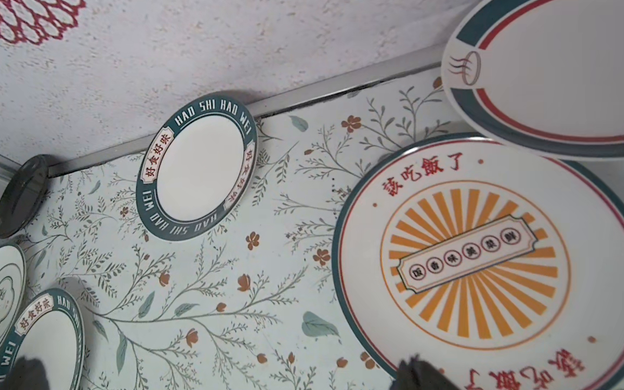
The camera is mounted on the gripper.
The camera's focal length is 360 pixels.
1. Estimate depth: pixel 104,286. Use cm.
41.9
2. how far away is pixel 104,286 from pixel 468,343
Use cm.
38.9
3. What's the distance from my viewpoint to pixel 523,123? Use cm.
31.4
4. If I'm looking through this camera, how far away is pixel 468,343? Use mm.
278
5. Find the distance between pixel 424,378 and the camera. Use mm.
96
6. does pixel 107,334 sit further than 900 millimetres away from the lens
No
